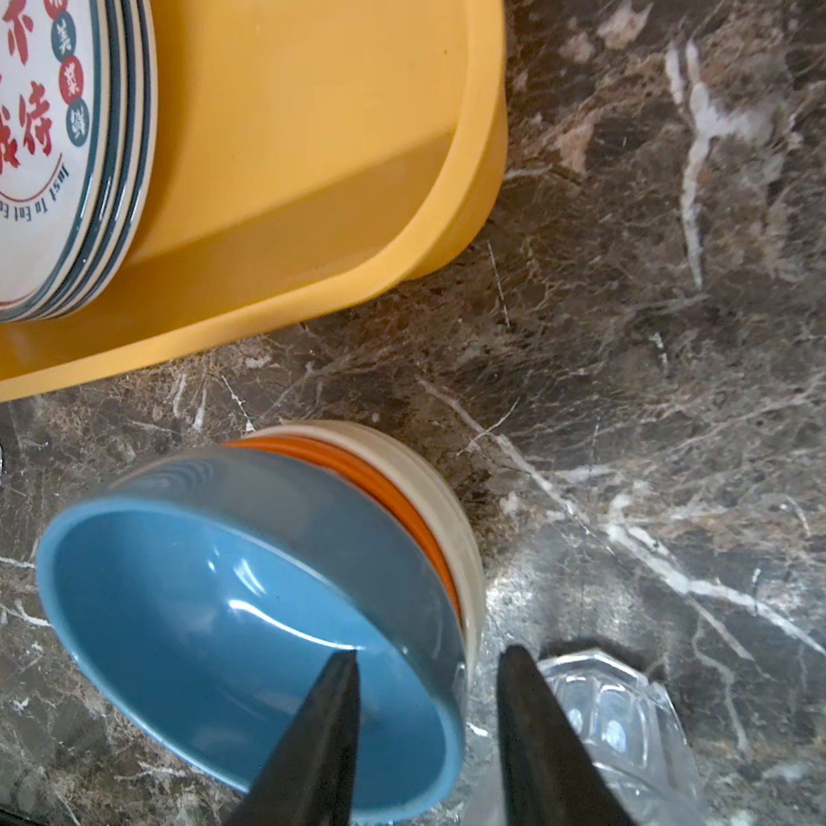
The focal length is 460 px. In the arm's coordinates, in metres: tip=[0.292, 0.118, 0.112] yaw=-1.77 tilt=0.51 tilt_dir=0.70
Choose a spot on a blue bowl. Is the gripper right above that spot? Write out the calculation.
Blue bowl: pixel (211, 628)
Going straight down, the gripper lands at: (437, 653)
Gap right in the image ≈ -0.091 m
Gap up in the image ≈ -0.030 m (measured in the arm's xy plane; from this camera angle, the point appears above the landing spot)
Image right, in the arm's axes = (cos(yaw), sin(yaw)) = (cos(-1.77), sin(-1.77)) = (-0.198, -0.980)
Image up, in the arm's axes = (-sin(yaw), cos(yaw)) = (0.980, -0.198)
Move = gap right × image right + gap up × image up = -0.091 × (-0.198, -0.980) + (-0.030) × (0.980, -0.198) = (-0.011, 0.095) m
New position = tip + move = (0.292, 0.118) + (-0.011, 0.095) = (0.281, 0.213) m
Length of the move = √((-0.011)² + 0.095²) = 0.096 m
Lined up (within 0.02 m)? 0.096 ≥ 0.02, so no
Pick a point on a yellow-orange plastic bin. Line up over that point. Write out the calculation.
Yellow-orange plastic bin: pixel (304, 143)
Going straight down, the gripper lands at: (437, 653)
Gap right in the image ≈ -0.096 m
Gap up in the image ≈ 0.138 m
Image right, in the arm's axes = (cos(yaw), sin(yaw)) = (cos(-1.77), sin(-1.77)) = (-0.198, -0.980)
Image up, in the arm's axes = (-sin(yaw), cos(yaw)) = (0.980, -0.198)
Move = gap right × image right + gap up × image up = -0.096 × (-0.198, -0.980) + 0.138 × (0.980, -0.198) = (0.154, 0.067) m
New position = tip + move = (0.292, 0.118) + (0.154, 0.067) = (0.446, 0.185) m
Length of the move = √(0.154² + 0.067²) = 0.168 m
Lined up before the move (within 0.02 m)? 0.168 ≥ 0.02, so no
